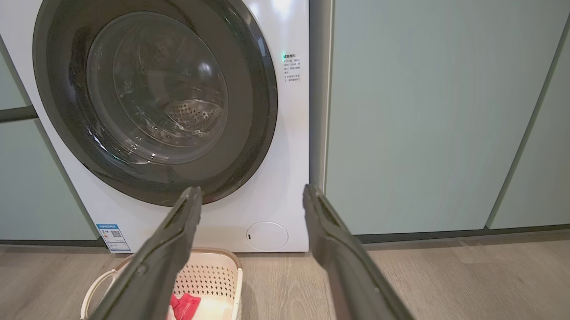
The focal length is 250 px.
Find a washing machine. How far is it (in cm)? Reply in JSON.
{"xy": [158, 52], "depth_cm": 47.6}
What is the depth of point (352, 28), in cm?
42.4
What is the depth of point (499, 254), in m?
0.640
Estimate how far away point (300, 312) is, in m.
0.565
